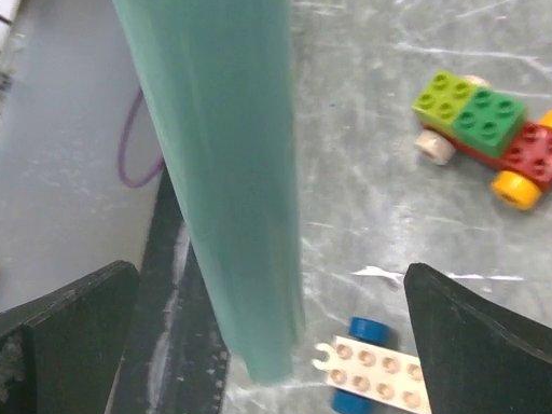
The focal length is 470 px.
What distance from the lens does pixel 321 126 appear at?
41.0 cm

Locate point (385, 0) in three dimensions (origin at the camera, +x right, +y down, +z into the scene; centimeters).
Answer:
(9.8, -18.6, 42.1)

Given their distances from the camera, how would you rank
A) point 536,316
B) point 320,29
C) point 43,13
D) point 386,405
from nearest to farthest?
point 536,316 < point 386,405 < point 320,29 < point 43,13

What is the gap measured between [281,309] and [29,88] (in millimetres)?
709

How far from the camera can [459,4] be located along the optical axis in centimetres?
38.0

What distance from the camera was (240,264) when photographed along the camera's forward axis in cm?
12.7

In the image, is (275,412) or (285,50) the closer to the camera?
(285,50)

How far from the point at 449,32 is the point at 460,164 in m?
0.118

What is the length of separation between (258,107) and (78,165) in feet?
1.760

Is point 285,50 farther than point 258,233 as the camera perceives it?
No

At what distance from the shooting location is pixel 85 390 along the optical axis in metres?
0.115

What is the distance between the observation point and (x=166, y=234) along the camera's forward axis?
1.495 feet

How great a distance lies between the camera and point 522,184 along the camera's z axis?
285mm

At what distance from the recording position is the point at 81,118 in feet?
1.997

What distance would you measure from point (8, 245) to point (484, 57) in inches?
22.87

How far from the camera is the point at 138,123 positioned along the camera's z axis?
53.9 centimetres

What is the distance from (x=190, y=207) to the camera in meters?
0.115

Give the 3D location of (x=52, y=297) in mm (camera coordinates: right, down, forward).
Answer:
(-52, 21, 110)

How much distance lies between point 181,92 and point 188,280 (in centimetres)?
35.2

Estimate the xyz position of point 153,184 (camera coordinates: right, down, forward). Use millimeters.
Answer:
(-128, -23, 491)

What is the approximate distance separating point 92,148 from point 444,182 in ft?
1.383

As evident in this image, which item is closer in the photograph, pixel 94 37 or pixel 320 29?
pixel 320 29

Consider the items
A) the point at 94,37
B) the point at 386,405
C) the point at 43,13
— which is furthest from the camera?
the point at 43,13
